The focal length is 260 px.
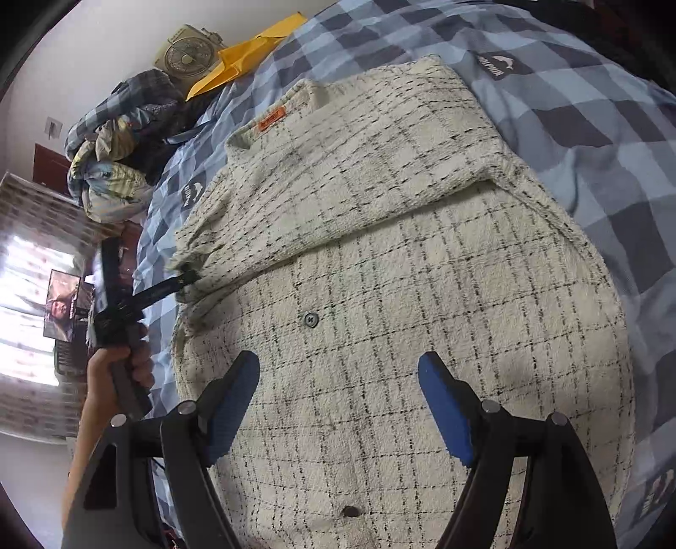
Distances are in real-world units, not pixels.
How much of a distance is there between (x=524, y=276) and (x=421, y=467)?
0.527 ft

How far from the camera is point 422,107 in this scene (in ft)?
0.666

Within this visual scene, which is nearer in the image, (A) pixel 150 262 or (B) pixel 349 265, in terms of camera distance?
(B) pixel 349 265

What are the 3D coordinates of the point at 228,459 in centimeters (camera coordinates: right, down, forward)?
(-14.0, 21.7, 25.5)

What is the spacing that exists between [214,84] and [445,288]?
31.99 inches

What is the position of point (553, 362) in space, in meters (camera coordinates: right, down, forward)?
(0.148, 0.051, 0.128)

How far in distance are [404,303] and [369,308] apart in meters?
0.028

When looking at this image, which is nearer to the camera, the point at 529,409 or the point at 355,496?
the point at 529,409

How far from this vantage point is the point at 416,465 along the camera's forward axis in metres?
0.160

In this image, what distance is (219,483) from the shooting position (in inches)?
10.10

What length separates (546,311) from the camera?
0.137 meters

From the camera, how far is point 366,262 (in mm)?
217

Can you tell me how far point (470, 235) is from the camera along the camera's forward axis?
0.571ft

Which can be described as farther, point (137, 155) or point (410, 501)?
point (137, 155)

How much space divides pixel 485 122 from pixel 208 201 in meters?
0.418

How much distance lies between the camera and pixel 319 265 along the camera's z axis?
0.784ft

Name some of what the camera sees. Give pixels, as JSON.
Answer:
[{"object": "blue-and-grey checked cover", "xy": [592, 127]}]

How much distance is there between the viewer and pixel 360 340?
7.96 inches
